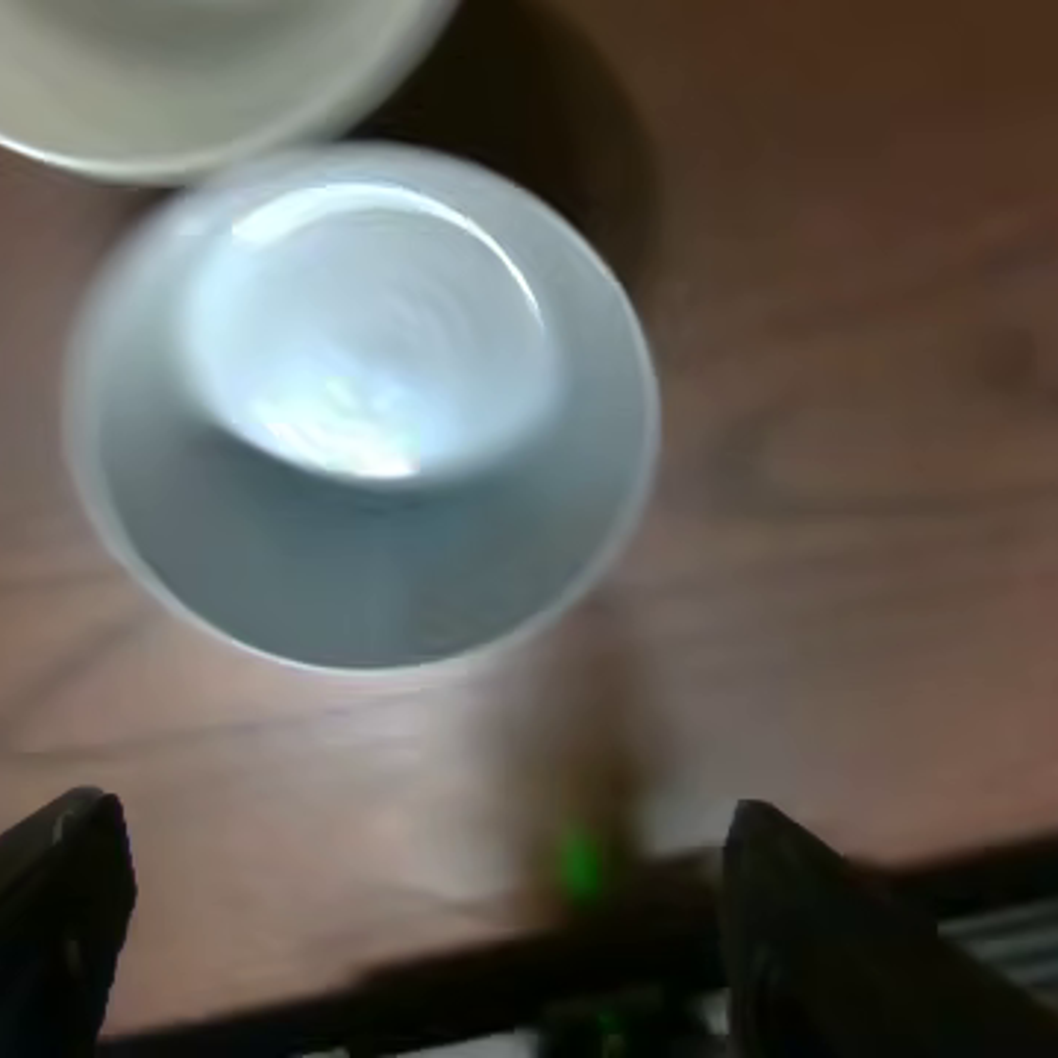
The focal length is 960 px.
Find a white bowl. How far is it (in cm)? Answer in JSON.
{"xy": [357, 277], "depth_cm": 22.2}
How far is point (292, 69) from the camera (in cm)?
18.2
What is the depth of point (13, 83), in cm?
17.7
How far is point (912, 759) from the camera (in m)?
0.312
